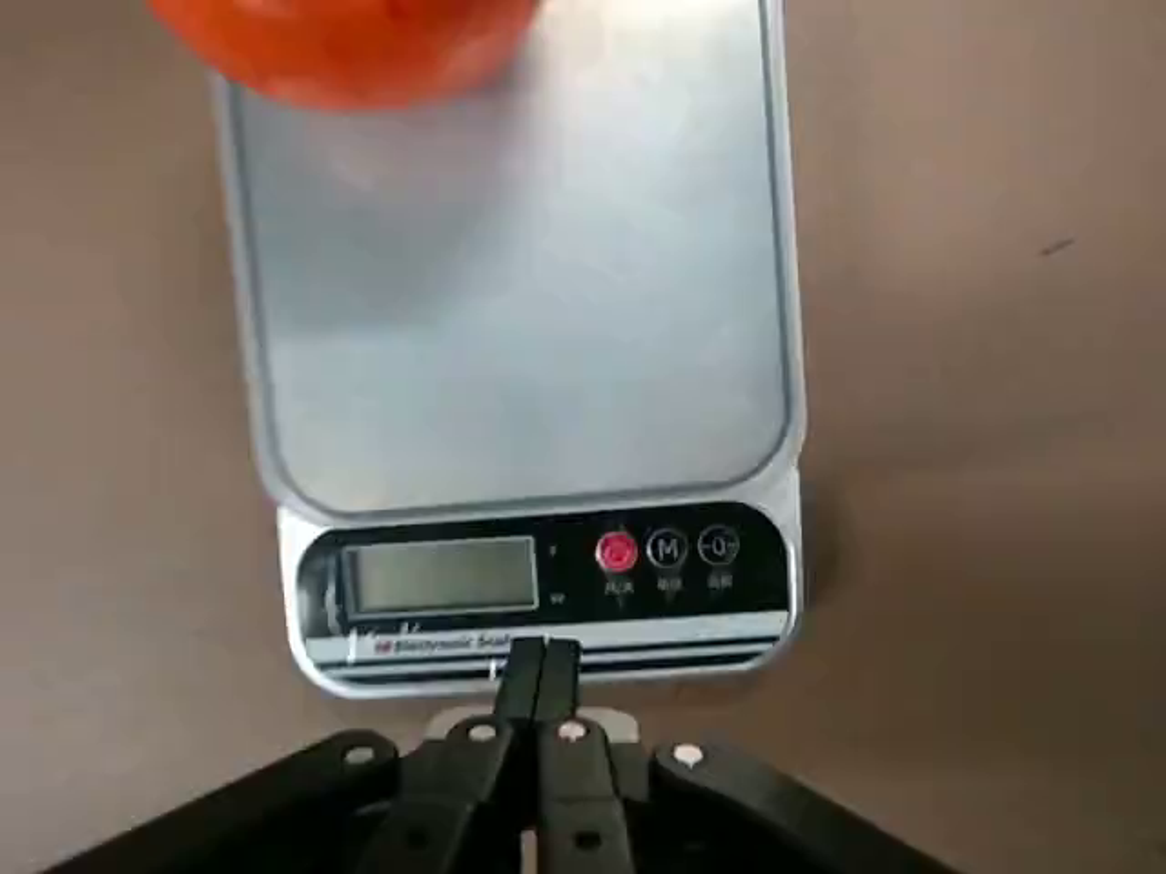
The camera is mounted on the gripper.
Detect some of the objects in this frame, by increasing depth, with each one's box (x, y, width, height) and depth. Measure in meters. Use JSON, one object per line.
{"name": "red tomato", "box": [151, 0, 386, 109], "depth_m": 0.125}
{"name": "silver electronic kitchen scale", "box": [219, 0, 586, 697], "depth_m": 0.180}

